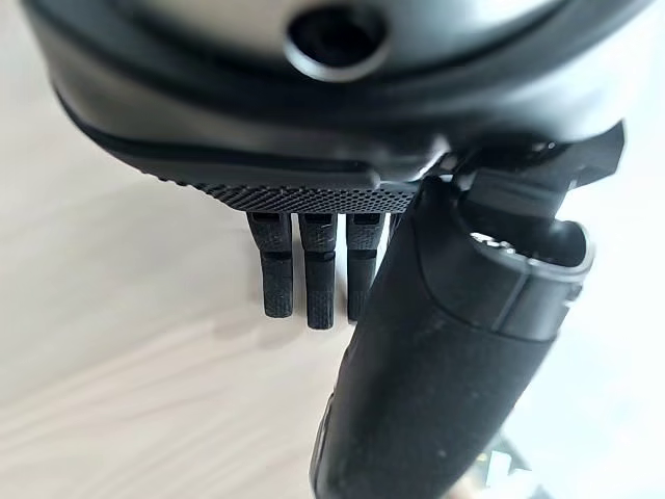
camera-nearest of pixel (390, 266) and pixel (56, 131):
Pixel (390, 266).
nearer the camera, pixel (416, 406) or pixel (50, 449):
Pixel (416, 406).
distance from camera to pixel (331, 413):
8.1 centimetres.
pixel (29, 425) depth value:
15.1 centimetres.
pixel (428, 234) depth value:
5.8 centimetres.
